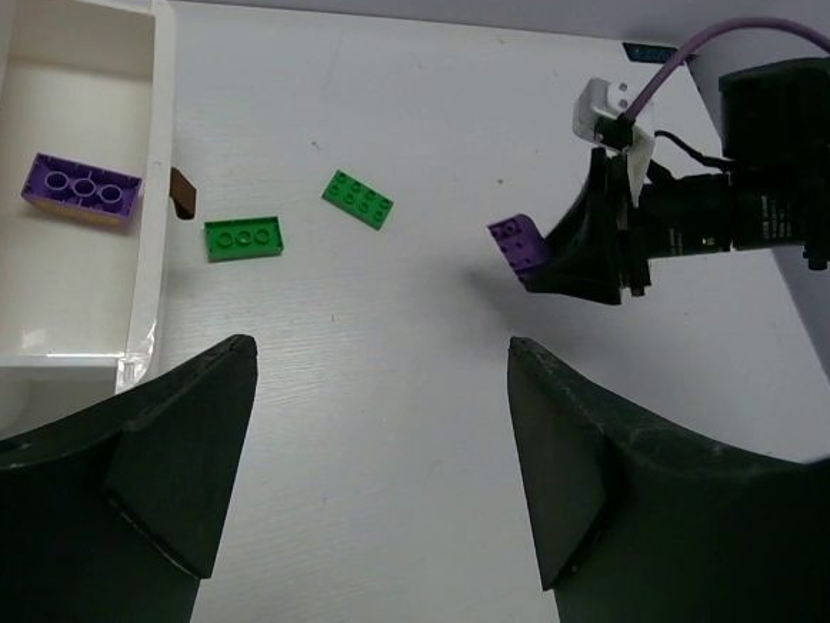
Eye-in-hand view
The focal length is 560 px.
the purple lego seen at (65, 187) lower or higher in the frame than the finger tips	Higher.
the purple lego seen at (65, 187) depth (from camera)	0.356 m.
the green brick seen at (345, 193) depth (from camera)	0.538 m.
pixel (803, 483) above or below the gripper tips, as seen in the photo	Below.
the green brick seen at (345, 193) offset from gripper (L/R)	0.049 m to the left.
